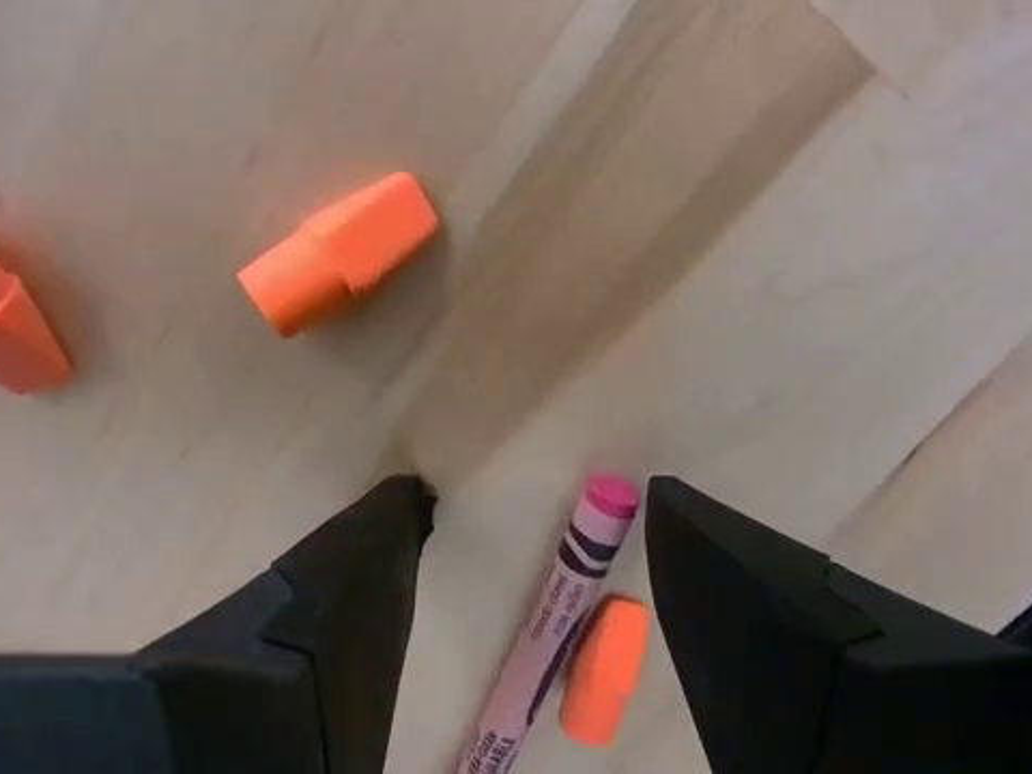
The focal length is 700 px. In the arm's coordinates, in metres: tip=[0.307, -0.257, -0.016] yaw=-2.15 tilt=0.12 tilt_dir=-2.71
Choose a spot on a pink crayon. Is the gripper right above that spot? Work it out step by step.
Pink crayon: pixel (560, 603)
Spot straight below the gripper: (537, 514)
Error right in the picture ≈ 0.002 m
Error up in the picture ≈ -0.013 m
Picture right, in the arm's axes = (cos(yaw), sin(yaw)) = (cos(-2.15), sin(-2.15)) = (-0.547, -0.837)
Picture up, in the arm's axes = (-sin(yaw), cos(yaw)) = (0.837, -0.547)
Move = error right · picture right + error up · picture up = 0.002 · (-0.547, -0.837) + (-0.013) · (0.837, -0.547) = (-0.012, 0.005) m
Target = tip + move = (0.307, -0.257) + (-0.012, 0.005) = (0.295, -0.252) m
Length of the move = √((-0.012)² + 0.005²) = 0.013 m
Lined up (within 0.02 m)? 0.013 < 0.02, so yes
